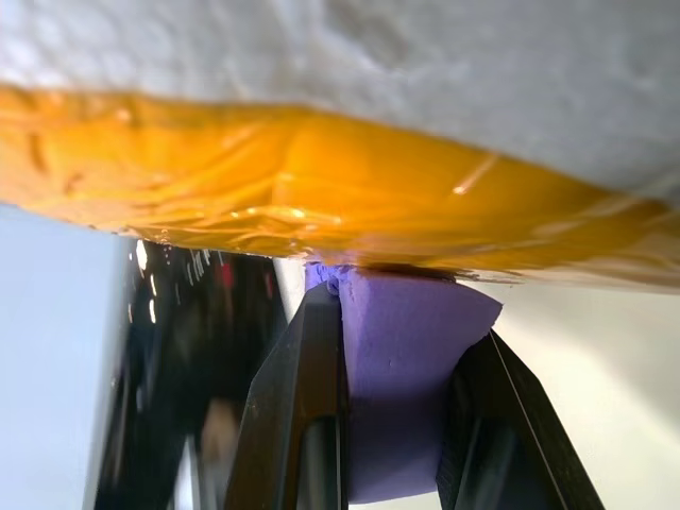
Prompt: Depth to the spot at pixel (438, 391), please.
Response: 6.8 cm.

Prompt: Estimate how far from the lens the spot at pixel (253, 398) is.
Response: 6.2 cm.

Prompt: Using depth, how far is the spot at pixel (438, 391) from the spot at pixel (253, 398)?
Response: 2.9 cm.

